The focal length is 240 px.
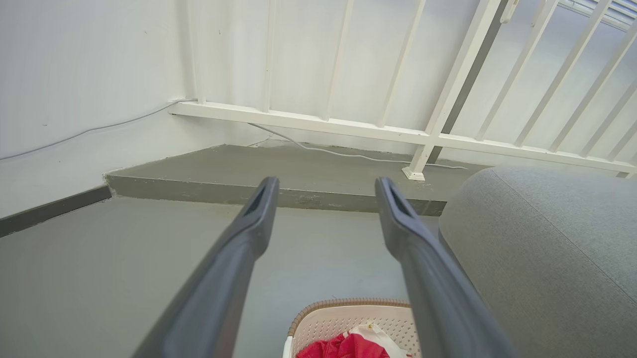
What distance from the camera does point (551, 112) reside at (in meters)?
0.879

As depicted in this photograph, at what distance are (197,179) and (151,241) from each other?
19.9cm

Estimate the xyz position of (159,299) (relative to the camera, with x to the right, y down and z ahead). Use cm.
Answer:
(-32.5, 26.5, 48.5)

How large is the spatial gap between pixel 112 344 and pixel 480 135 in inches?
45.53

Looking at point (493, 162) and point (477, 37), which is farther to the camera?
point (493, 162)

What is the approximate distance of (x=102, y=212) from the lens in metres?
0.629

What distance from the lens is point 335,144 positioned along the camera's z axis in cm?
105.2

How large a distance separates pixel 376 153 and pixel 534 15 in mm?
714

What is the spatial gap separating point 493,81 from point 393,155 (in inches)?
18.93

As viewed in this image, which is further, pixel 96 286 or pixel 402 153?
pixel 402 153

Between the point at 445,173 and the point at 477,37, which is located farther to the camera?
the point at 445,173

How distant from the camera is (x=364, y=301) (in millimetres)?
418

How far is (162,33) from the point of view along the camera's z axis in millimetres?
589

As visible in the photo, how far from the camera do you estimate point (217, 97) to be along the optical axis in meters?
0.786

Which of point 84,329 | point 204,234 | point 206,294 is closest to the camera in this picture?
point 206,294

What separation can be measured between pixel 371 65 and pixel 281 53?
1.070ft

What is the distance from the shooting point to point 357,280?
1.998 feet

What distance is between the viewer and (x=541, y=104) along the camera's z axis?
0.837 meters

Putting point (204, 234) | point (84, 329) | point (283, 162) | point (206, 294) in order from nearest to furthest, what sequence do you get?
point (206, 294) → point (84, 329) → point (204, 234) → point (283, 162)

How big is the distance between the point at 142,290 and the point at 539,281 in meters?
0.751

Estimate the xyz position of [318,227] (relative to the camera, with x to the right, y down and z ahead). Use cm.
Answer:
(0.3, 17.2, 73.0)

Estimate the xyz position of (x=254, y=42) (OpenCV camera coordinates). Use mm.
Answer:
(-208, -425, 794)

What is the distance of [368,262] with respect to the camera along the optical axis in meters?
0.659
